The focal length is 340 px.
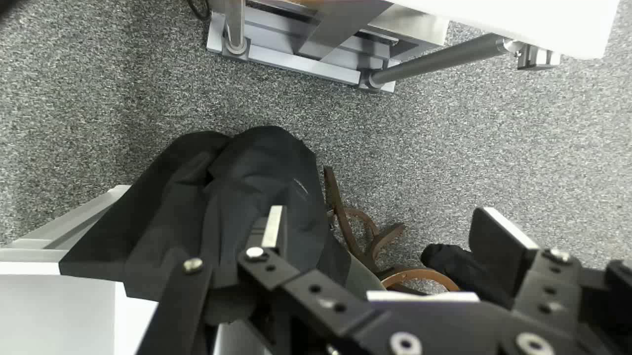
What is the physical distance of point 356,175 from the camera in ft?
4.042

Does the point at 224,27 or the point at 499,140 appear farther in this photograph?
the point at 499,140

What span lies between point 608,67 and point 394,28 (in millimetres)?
1136

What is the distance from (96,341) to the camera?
726mm

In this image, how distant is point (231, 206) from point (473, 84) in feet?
3.738

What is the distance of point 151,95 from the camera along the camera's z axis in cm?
105.1

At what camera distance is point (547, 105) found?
53.06 inches

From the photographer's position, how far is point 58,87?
0.997m

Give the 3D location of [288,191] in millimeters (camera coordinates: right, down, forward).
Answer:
(-35, 23, 528)

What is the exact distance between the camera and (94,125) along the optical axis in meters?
1.033

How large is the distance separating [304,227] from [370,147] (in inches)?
31.50

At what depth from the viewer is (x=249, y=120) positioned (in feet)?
3.685

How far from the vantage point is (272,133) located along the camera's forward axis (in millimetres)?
716

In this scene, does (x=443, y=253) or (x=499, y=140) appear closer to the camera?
(x=443, y=253)

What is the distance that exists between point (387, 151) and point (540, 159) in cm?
67.4

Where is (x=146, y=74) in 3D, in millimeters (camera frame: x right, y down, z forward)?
(-504, -316, 1038)

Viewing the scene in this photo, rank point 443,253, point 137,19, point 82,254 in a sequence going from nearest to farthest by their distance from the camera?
1. point 82,254
2. point 443,253
3. point 137,19

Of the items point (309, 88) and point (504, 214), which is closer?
point (309, 88)

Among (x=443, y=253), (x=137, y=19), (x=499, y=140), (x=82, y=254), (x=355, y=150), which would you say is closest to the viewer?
(x=82, y=254)

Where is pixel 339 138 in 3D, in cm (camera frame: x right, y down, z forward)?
(10.1, -13.7, 119.6)

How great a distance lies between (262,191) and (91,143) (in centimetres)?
80.7

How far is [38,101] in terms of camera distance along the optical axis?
0.993 metres

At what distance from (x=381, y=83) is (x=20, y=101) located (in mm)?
1060
